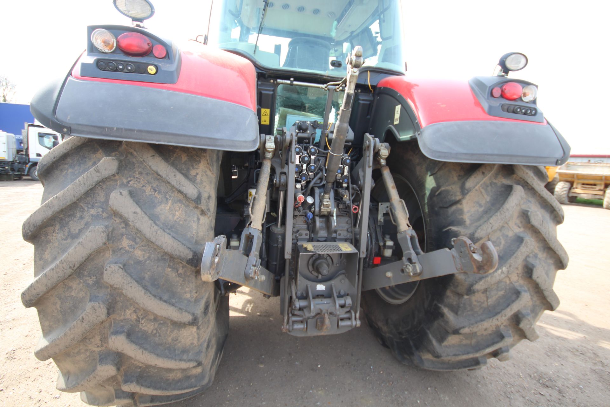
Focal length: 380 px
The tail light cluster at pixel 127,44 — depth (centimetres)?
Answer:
136.3 cm
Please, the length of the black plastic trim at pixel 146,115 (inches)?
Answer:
30.8 in
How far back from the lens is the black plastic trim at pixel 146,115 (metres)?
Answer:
1.302 m
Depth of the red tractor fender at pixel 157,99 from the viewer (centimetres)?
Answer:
133.9 cm
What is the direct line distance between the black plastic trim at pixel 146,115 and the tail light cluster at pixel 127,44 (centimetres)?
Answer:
29.4 cm
